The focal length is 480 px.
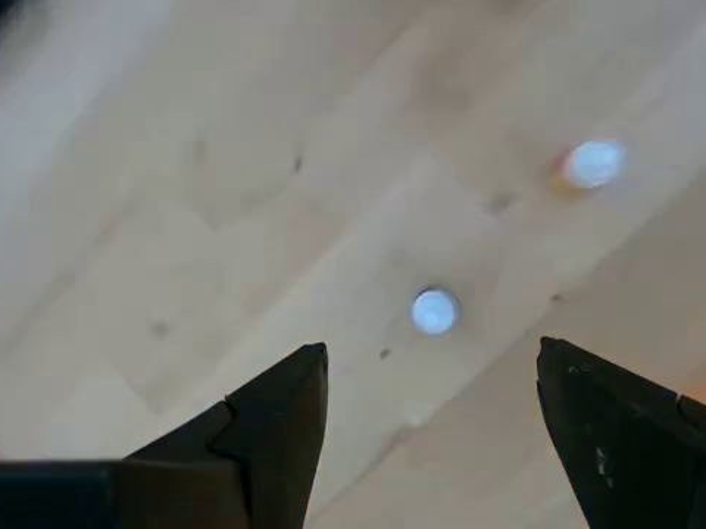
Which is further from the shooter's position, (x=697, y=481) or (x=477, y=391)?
(x=477, y=391)

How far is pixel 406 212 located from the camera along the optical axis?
22.7 cm

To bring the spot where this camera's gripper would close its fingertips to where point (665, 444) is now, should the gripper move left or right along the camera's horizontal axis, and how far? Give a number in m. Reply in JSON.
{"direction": "right", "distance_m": 0.024}

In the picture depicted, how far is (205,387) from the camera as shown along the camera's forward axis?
251mm

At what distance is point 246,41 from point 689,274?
0.236 m

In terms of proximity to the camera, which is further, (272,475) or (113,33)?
(113,33)

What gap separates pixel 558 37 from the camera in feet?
0.691

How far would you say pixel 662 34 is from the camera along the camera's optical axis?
20.2 cm

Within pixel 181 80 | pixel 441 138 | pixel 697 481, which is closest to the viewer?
pixel 697 481

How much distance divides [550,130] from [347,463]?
0.619ft

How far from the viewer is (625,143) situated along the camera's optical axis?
0.207 meters

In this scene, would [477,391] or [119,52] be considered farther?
[119,52]

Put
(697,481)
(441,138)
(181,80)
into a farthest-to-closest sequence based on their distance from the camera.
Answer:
(181,80) → (441,138) → (697,481)

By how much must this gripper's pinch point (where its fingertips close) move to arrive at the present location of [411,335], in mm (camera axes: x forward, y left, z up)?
(121, -11, -14)

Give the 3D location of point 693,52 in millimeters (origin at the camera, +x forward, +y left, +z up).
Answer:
(200, -151, 94)

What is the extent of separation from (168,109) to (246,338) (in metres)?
0.123

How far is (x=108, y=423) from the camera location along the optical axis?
0.862 ft

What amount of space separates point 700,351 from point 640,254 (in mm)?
52

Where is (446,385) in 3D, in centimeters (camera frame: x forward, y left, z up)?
(22.7, -4.5, -5.9)

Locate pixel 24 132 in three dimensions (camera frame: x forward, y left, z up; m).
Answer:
(0.265, 0.175, 0.070)

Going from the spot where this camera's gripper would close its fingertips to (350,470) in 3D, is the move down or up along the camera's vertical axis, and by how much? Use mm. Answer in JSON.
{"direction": "down", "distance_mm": 84}

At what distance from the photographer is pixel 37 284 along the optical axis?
0.268 meters

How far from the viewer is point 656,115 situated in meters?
0.204

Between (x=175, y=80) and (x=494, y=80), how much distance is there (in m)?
0.158

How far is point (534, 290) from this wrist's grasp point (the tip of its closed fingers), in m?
0.128

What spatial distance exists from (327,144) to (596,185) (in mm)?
128

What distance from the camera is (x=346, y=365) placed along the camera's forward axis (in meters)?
0.236
